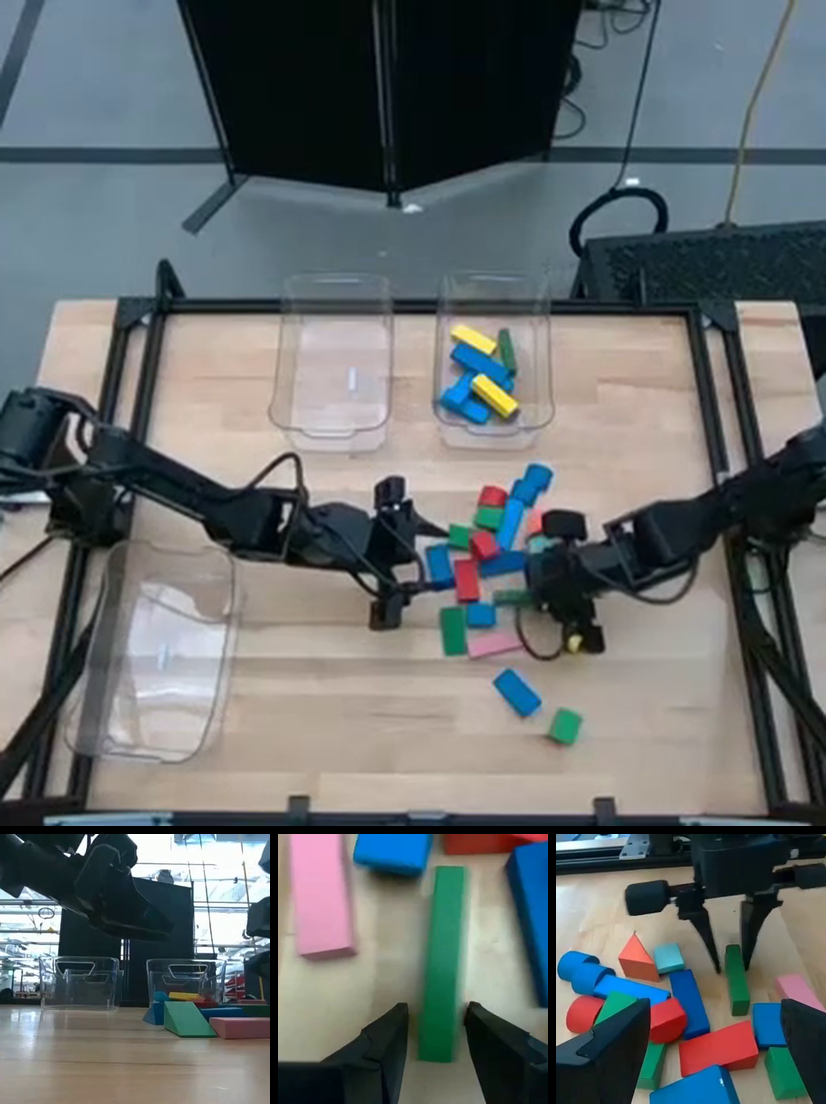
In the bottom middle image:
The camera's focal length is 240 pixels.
Prompt: Q: in the gripper's frame, how should the end effector translate to align with the long green block seen at x=442, y=962, in cm?
Response: 0.0 to the right, 2.5 up

